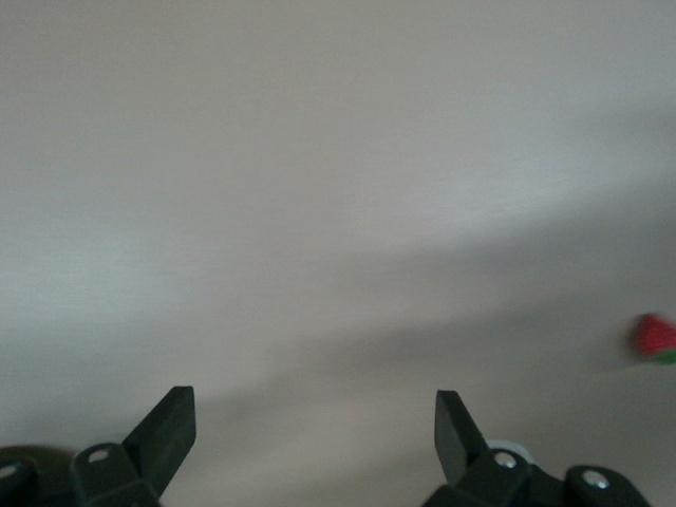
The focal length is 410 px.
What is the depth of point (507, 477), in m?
0.097
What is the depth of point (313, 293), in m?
0.283
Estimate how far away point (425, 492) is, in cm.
28.7
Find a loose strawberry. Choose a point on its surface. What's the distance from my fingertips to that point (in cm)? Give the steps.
Where the fingertips would meet: pixel (315, 412), depth: about 16.4 cm
Loose strawberry: pixel (653, 336), depth: about 30.5 cm
Ahead = object depth - fingertip depth = 30.5 - 16.4 = 14.1 cm
Right of the fingertips: about 24.5 cm
Down from the fingertips: about -0.3 cm
Distance = sqrt(ahead^2 + right^2 + down^2) = sqrt(14.1^2 + 24.5^2 + (-0.3)^2) = 28.3 cm
